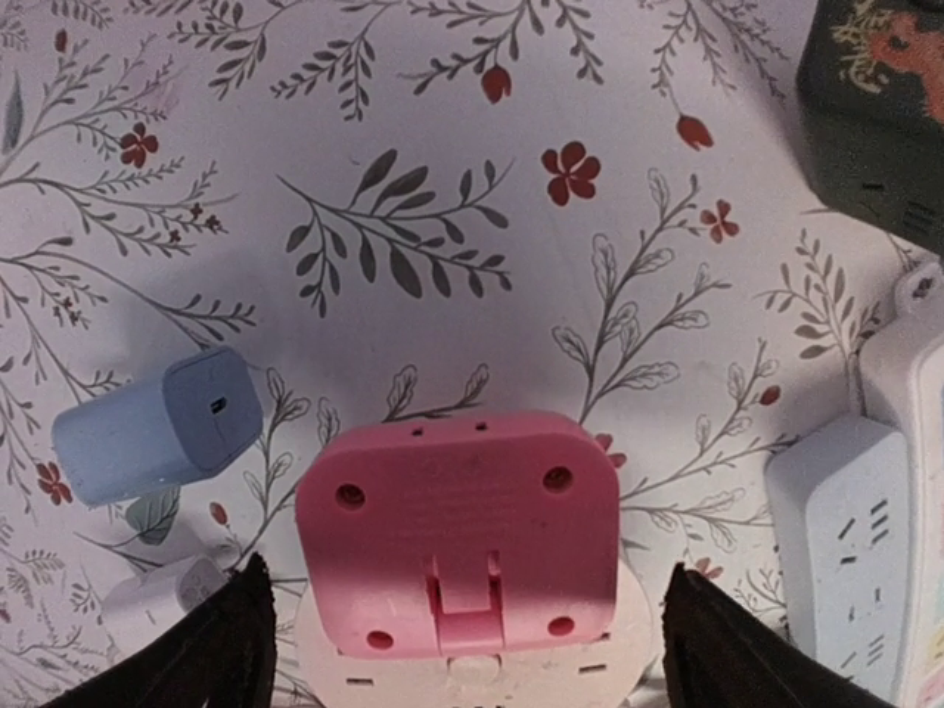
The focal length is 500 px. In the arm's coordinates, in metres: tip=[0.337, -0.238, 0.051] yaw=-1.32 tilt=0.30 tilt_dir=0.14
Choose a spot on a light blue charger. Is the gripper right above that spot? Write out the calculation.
Light blue charger: pixel (171, 428)
Where the gripper would land: (469, 597)
Error right in the picture ≈ -0.062 m
Error up in the picture ≈ 0.035 m
Picture right, in the arm's axes = (cos(yaw), sin(yaw)) = (cos(-1.32), sin(-1.32)) = (0.248, -0.969)
Picture up, in the arm's axes = (-sin(yaw), cos(yaw)) = (0.969, 0.248)
Move = error right × picture right + error up × picture up = -0.062 × (0.248, -0.969) + 0.035 × (0.969, 0.248) = (0.019, 0.069) m
Goal = tip + move = (0.337, -0.238) + (0.019, 0.069) = (0.356, -0.169) m
Distance to move = √(0.019² + 0.069²) = 0.072 m
Lined up (within 0.02 m)? 0.072 ≥ 0.02, so no
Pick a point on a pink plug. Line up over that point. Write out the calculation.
Pink plug: pixel (460, 537)
Where the gripper would land: (469, 597)
Error right in the picture ≈ -0.002 m
Error up in the picture ≈ 0.015 m
Picture right, in the arm's axes = (cos(yaw), sin(yaw)) = (cos(-1.32), sin(-1.32)) = (0.248, -0.969)
Picture up, in the arm's axes = (-sin(yaw), cos(yaw)) = (0.969, 0.248)
Move = error right × picture right + error up × picture up = -0.002 × (0.248, -0.969) + 0.015 × (0.969, 0.248) = (0.014, 0.006) m
Goal = tip + move = (0.337, -0.238) + (0.014, 0.006) = (0.351, -0.232) m
Distance to move = √(0.014² + 0.006²) = 0.015 m
Lined up already (within 0.02 m)? 0.015 < 0.02, so yes
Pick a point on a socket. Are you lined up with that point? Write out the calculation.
Socket: pixel (837, 487)
Where the gripper would land: (469, 597)
Error right in the picture ≈ 0.105 m
Error up in the picture ≈ 0.008 m
Picture right, in the arm's axes = (cos(yaw), sin(yaw)) = (cos(-1.32), sin(-1.32)) = (0.248, -0.969)
Picture up, in the arm's axes = (-sin(yaw), cos(yaw)) = (0.969, 0.248)
Move = error right × picture right + error up × picture up = 0.105 × (0.248, -0.969) + 0.008 × (0.969, 0.248) = (0.034, -0.100) m
Goal = tip + move = (0.337, -0.238) + (0.034, -0.100) = (0.371, -0.338) m
Distance to move = √(0.034² + (-0.100)²) = 0.106 m
Lined up (within 0.02 m)? 0.106 ≥ 0.02, so no
